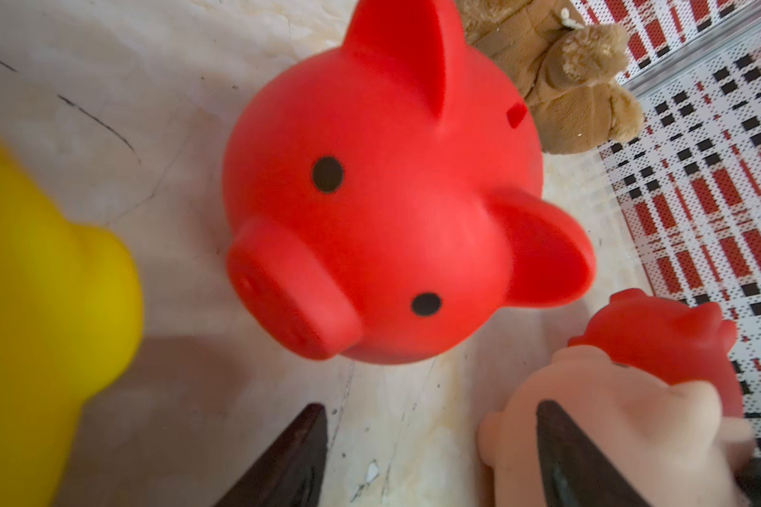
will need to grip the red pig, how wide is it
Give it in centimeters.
9.2 cm
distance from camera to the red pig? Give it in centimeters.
7.4 cm
